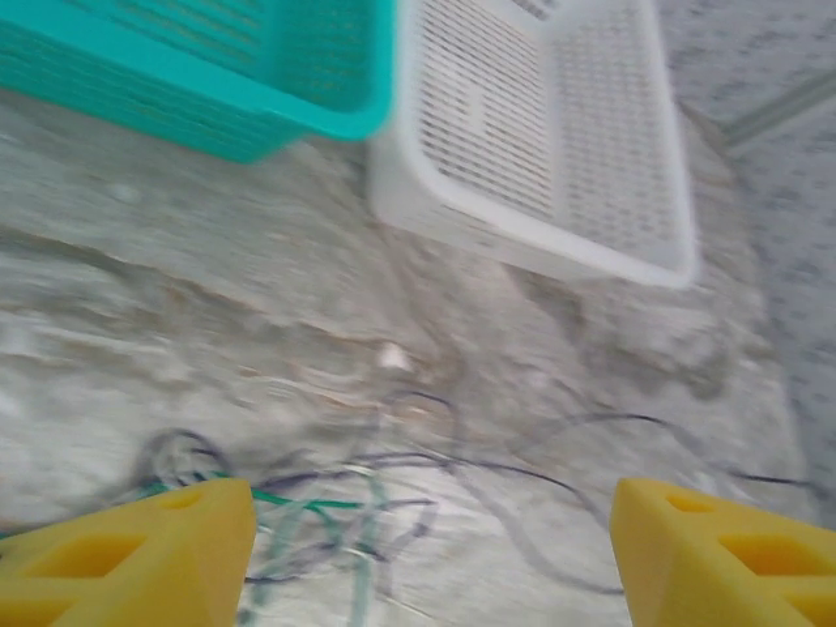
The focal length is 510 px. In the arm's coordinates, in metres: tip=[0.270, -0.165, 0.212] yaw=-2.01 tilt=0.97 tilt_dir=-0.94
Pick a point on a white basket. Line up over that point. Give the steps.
White basket: pixel (529, 153)
Spot straight below the gripper: (199, 506)
Error right in the picture ~ 0.234 m
Error up in the picture ~ 0.300 m
Picture right, in the arm's axes = (cos(yaw), sin(yaw)) = (cos(-2.01), sin(-2.01)) = (-0.425, -0.905)
Picture up, in the arm's axes = (-sin(yaw), cos(yaw)) = (0.905, -0.425)
Move = error right * picture right + error up * picture up = 0.234 * (-0.425, -0.905) + 0.300 * (0.905, -0.425) = (0.172, -0.339) m
New position = tip + move = (0.270, -0.165) + (0.172, -0.339) = (0.442, -0.504) m
Distance to move = sqrt(0.172**2 + (-0.339)**2) = 0.380 m
Lined up to begin with (within 0.02 m)? 0.380 >= 0.02, so no
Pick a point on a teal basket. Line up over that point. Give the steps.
Teal basket: pixel (230, 79)
Spot straight below the gripper: (199, 506)
Error right in the picture ~ -0.034 m (measured in the arm's xy plane; from this camera angle, the point appears right of the landing spot)
Error up in the picture ~ 0.157 m
Picture right, in the arm's axes = (cos(yaw), sin(yaw)) = (cos(-2.01), sin(-2.01)) = (-0.425, -0.905)
Picture up, in the arm's axes = (-sin(yaw), cos(yaw)) = (0.905, -0.425)
Move = error right * picture right + error up * picture up = -0.034 * (-0.425, -0.905) + 0.157 * (0.905, -0.425) = (0.157, -0.036) m
New position = tip + move = (0.270, -0.165) + (0.157, -0.036) = (0.427, -0.201) m
Distance to move = sqrt(0.157**2 + (-0.036)**2) = 0.161 m
Lined up to begin with (within 0.02 m)? 0.161 >= 0.02, so no
